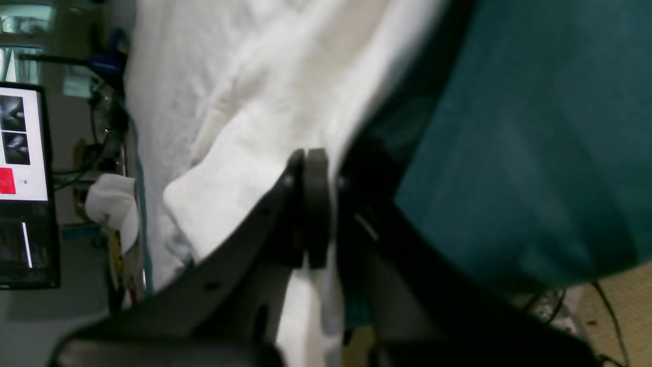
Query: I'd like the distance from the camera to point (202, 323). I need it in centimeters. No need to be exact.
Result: 5 centimeters
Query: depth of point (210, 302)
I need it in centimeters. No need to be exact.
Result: 5 centimeters
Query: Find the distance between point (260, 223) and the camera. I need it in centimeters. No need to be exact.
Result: 8 centimeters
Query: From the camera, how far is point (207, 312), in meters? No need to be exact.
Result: 0.05 meters
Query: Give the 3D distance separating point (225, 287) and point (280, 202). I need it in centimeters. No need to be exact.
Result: 3 centimeters
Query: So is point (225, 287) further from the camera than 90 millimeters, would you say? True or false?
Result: false
